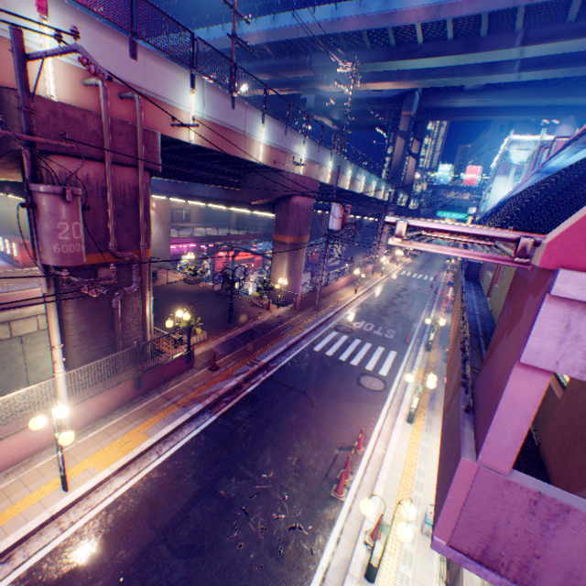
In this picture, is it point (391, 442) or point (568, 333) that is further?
point (391, 442)

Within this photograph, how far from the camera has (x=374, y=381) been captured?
46.3 feet

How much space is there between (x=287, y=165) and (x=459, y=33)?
84.0 feet

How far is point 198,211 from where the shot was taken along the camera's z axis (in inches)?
2630

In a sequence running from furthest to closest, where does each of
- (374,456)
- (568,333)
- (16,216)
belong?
(16,216), (374,456), (568,333)

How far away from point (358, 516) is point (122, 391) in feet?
27.2

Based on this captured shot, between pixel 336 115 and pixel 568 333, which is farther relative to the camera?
pixel 336 115

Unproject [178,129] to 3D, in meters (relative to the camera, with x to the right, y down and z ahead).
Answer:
(-4.63, -6.58, 11.80)

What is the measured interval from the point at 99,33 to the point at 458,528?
1383cm

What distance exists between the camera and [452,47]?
28859 millimetres

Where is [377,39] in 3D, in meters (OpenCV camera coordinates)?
(8.91, -26.62, 30.81)

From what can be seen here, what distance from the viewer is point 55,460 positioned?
26.3ft

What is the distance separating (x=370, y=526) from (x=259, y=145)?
56.3ft

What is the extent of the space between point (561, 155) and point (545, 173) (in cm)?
519

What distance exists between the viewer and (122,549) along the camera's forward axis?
21.1 ft

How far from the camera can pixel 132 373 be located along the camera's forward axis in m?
9.96

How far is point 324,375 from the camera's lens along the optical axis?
14.0 m

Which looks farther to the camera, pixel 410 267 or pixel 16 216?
pixel 410 267

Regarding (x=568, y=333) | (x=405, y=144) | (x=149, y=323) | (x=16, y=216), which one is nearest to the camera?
(x=568, y=333)

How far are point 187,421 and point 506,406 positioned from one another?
9987mm

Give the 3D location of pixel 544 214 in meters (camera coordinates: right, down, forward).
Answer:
(2.89, -0.90, 3.36)

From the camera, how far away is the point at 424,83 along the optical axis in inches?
1403

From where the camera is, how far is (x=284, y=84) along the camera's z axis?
1695 inches
